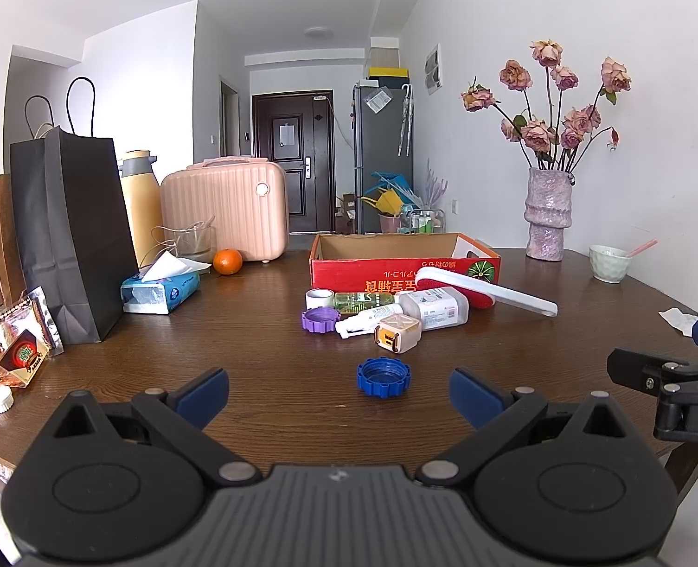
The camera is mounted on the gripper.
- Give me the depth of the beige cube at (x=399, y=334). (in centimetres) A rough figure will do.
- Approx. 40 centimetres
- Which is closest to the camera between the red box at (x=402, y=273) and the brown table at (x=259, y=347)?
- The brown table
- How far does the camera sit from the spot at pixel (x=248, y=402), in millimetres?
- Approx. 325 millimetres
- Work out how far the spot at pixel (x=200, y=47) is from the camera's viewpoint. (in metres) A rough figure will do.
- Approx. 2.44 metres
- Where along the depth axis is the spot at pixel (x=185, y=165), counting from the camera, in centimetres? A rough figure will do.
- Approx. 267 centimetres
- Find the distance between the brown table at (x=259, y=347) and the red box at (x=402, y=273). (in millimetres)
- Approx. 262 millimetres
